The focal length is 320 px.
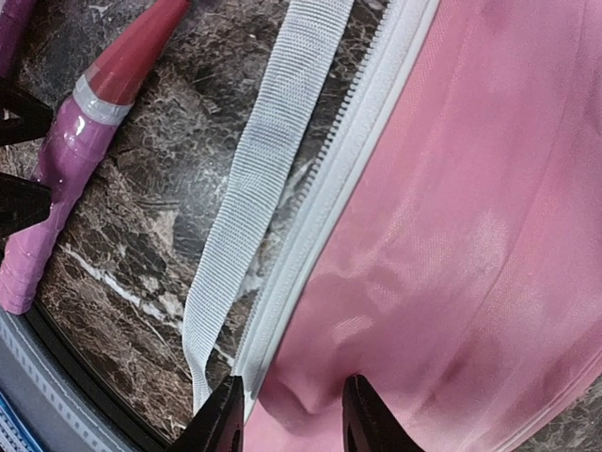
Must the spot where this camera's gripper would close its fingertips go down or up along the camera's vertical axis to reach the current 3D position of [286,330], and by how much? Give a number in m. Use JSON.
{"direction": "up", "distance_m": 0.017}

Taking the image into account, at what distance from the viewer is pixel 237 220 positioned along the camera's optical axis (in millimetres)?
108

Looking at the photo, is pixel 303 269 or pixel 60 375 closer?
pixel 303 269

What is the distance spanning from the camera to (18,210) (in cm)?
9.2

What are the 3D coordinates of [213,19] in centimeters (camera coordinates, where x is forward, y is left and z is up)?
(9.5, 2.8, 7.3)

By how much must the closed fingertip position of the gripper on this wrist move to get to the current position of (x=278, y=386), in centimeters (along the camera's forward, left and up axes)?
(1.7, 0.5, -0.8)

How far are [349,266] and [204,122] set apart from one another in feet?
0.223

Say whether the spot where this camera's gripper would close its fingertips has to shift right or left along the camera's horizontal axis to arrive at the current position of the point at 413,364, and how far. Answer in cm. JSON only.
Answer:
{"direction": "right", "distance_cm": 4.0}

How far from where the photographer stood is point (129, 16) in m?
0.104

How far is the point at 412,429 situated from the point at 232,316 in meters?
0.082

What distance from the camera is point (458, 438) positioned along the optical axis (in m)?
0.095

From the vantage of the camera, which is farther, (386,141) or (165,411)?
(165,411)

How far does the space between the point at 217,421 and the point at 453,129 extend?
0.322 ft

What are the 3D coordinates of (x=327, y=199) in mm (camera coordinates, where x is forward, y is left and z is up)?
(93, -10, 8)

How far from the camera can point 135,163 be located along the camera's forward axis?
118 millimetres

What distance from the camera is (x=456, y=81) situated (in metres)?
0.075

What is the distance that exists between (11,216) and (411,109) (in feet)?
0.471

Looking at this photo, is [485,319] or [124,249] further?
[124,249]

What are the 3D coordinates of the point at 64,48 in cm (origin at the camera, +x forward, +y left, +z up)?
(11.8, 11.5, 9.0)

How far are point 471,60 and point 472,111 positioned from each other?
1.5 cm

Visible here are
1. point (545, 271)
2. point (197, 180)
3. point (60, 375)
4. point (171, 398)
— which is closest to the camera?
point (545, 271)

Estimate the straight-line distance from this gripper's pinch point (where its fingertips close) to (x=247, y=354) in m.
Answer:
0.024

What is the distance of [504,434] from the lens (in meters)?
0.090

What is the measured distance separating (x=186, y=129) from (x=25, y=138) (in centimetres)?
9.3

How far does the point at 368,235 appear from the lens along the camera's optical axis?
0.299ft

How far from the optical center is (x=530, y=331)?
8.2cm

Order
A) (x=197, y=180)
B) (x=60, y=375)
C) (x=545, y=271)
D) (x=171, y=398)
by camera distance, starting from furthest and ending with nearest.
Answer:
(x=60, y=375)
(x=171, y=398)
(x=197, y=180)
(x=545, y=271)
